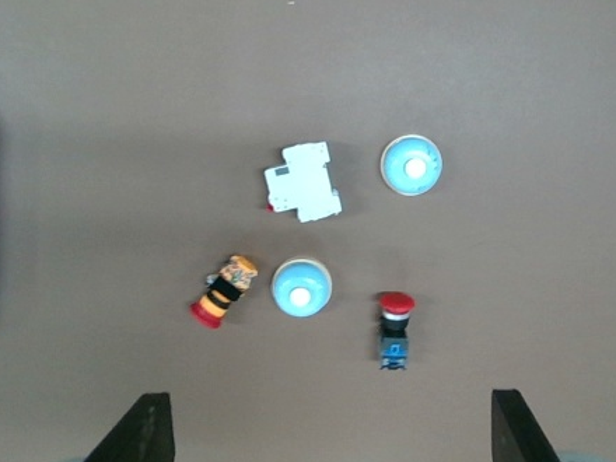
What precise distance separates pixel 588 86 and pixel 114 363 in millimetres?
605

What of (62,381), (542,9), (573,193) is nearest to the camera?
(542,9)

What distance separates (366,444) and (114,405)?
0.293 metres

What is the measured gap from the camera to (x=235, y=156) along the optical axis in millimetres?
580

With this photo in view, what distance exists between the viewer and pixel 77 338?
0.633 metres

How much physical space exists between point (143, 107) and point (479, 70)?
0.352 m

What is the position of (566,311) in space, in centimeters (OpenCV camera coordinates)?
(29.8, 9.4, 60.1)

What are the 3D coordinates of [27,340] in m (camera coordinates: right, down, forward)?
(-0.307, 0.120, 0.636)

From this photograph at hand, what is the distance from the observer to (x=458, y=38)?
21.34 inches

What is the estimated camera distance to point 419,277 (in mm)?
601

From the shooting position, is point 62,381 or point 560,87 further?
point 62,381

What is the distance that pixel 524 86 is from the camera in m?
0.549

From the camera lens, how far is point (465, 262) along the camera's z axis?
59.5 cm

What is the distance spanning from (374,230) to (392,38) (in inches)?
8.03

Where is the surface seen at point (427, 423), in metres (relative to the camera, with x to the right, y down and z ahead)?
(0.142, 0.228, 0.639)

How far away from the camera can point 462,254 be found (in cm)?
59.2

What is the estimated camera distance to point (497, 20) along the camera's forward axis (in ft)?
1.757

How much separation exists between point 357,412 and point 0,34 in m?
0.553

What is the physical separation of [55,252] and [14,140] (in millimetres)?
123

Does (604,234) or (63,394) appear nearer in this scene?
(604,234)

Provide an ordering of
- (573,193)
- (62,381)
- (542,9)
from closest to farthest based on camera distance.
(542,9), (573,193), (62,381)

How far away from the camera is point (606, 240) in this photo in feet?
1.906

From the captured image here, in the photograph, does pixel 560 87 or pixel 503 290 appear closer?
pixel 560 87
